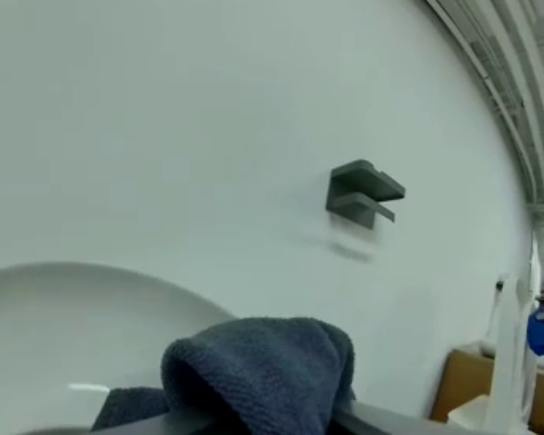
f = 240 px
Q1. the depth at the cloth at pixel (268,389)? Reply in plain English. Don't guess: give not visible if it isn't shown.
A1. Estimated at 2.4 inches.

